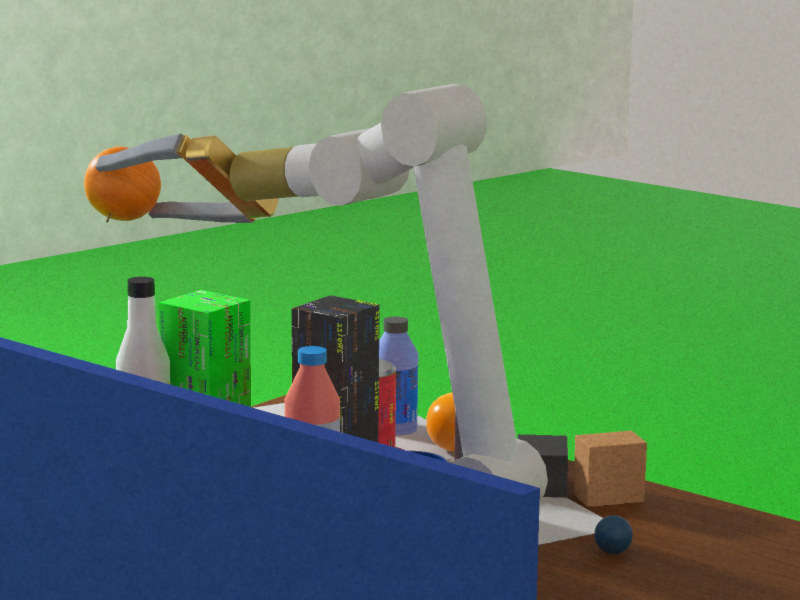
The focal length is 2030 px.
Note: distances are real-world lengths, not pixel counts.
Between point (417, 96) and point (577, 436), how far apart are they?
0.629 metres

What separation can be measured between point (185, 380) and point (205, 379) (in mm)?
31

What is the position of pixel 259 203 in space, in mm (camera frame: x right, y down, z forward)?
(-136, -94, 1975)

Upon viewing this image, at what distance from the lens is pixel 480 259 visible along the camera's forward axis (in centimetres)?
178.0

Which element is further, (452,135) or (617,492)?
(617,492)

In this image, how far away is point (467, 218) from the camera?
1.771 m

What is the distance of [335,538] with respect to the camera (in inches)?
59.50

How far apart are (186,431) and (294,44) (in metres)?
5.166

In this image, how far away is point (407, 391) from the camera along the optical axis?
8.046 ft

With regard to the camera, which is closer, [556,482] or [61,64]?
[556,482]

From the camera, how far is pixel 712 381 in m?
4.998

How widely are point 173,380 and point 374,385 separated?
0.230m

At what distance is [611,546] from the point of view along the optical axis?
2.083 meters

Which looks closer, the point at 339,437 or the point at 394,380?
the point at 339,437

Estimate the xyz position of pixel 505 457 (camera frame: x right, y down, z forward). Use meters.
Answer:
(0.093, 0.139, 1.791)

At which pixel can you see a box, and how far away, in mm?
(609, 468), 2228 mm

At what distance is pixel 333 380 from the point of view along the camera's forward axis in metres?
2.217

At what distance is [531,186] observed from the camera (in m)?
7.287
